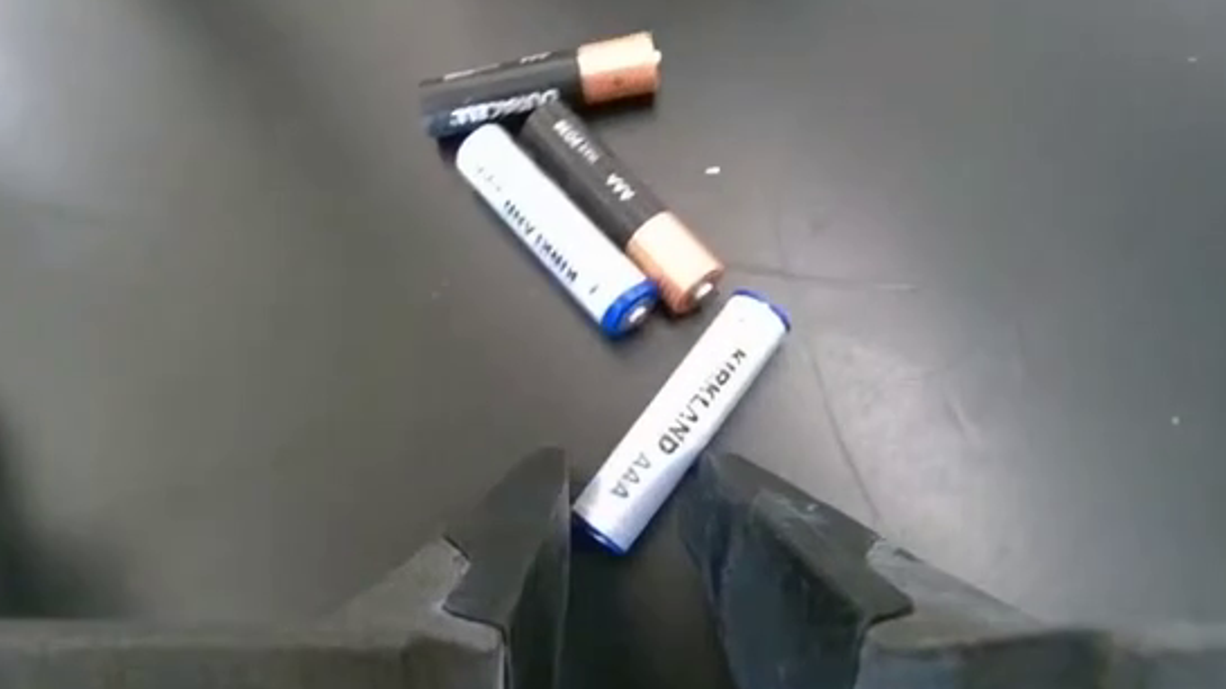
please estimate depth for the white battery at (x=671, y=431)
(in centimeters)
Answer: about 9.7 cm
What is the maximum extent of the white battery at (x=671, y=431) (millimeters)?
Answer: about 40 mm
